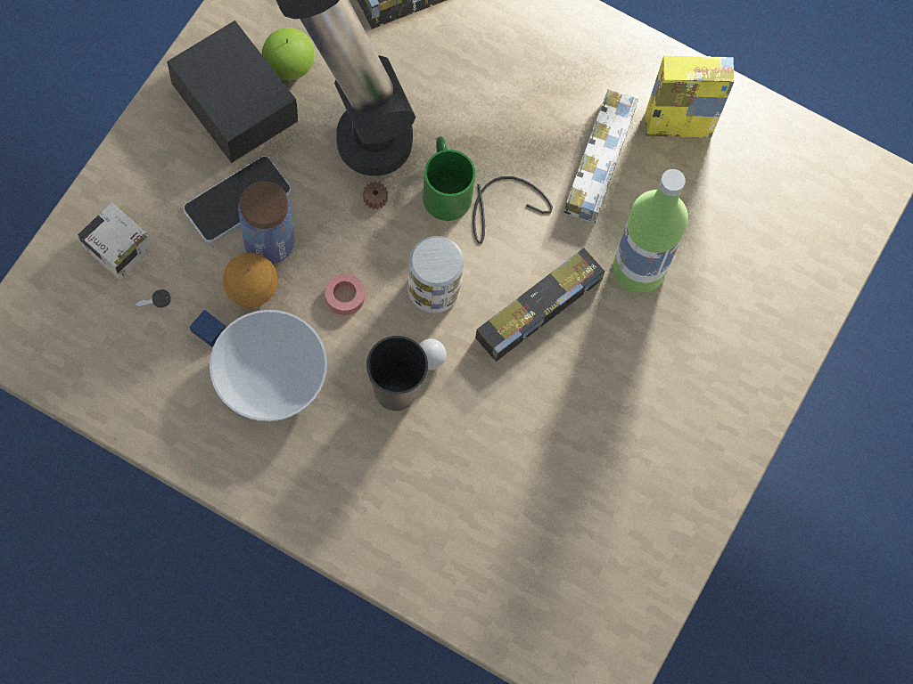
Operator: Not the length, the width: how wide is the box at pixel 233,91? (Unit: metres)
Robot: 0.17
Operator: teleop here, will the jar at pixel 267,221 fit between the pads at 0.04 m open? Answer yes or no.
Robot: no
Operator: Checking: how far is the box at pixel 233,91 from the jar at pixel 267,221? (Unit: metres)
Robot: 0.24
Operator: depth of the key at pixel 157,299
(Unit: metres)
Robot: 2.50
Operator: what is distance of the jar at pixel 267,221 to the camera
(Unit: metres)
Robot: 2.40
